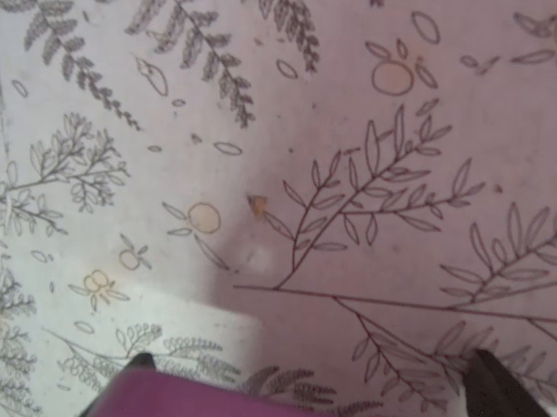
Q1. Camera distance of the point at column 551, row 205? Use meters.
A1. Approximately 0.079 meters.

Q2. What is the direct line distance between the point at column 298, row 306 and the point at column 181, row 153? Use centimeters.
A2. Approximately 4.5 centimeters.

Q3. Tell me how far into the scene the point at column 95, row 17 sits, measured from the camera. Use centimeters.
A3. Approximately 9.6 centimeters.

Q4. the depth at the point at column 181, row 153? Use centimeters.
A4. Approximately 10.2 centimeters.

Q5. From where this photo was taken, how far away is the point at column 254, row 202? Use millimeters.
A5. Approximately 100 millimeters.

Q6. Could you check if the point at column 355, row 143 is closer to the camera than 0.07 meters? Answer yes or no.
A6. No.

